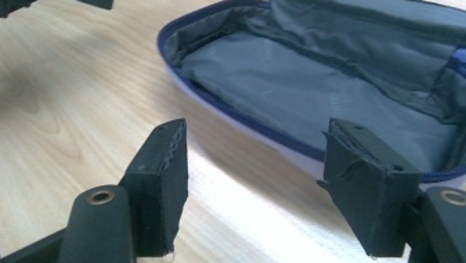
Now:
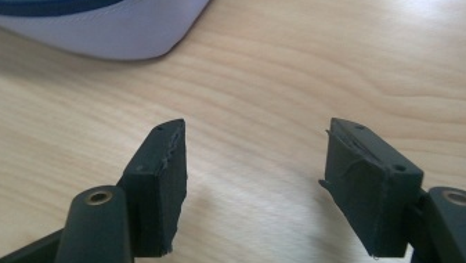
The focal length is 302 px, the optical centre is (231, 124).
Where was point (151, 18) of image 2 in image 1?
hidden
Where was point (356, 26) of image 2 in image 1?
out of view
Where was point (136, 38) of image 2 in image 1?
hidden
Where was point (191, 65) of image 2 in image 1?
hidden
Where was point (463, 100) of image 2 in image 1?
out of view
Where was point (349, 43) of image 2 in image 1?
out of view
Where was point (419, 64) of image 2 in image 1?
out of view
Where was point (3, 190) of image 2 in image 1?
out of view
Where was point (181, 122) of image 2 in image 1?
on the gripper
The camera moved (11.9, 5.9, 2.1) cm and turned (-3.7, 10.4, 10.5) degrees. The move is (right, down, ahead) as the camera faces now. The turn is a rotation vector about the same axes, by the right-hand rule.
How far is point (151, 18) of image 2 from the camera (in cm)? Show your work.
Match in image 1: hidden, so can't triangulate
Depth by eye ≈ 14.4 cm
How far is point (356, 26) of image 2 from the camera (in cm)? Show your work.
Match in image 1: out of view, so can't triangulate
Depth by eye ≈ 16.4 cm
